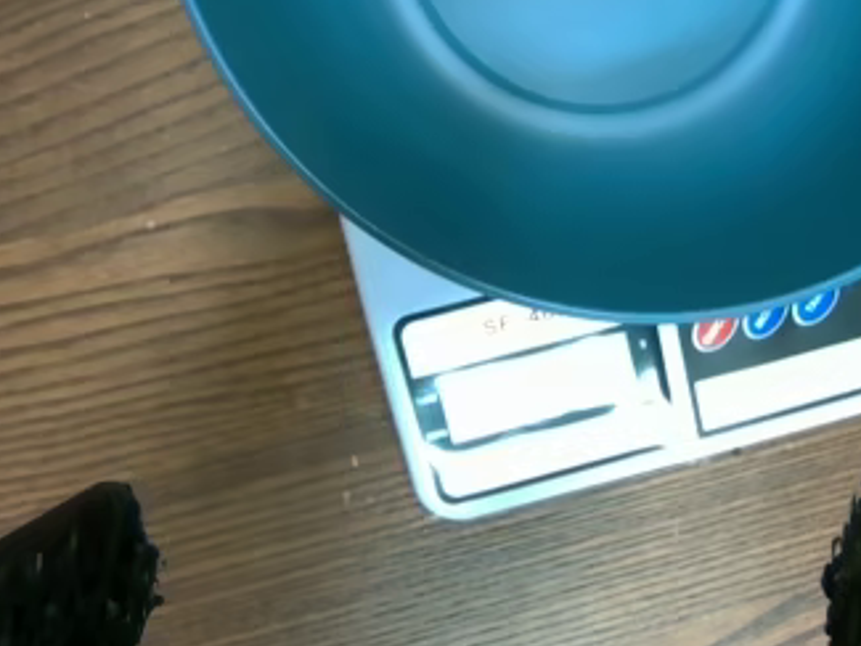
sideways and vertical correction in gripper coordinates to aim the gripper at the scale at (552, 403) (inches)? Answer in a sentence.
To center the scale at (552, 403) on the tool axis, the gripper moves 0.5 inches to the right and 2.9 inches down.
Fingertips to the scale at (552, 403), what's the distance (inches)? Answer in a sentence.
The gap between the jaw tips and the scale is about 5.5 inches.
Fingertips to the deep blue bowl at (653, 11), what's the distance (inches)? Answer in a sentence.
The gap between the jaw tips and the deep blue bowl is about 5.7 inches.
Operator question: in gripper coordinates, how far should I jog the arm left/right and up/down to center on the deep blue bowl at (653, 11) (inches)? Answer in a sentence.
Aligning the claw with the deep blue bowl at (653, 11) in the gripper's own frame takes 1.3 inches to the right and 1.1 inches up.
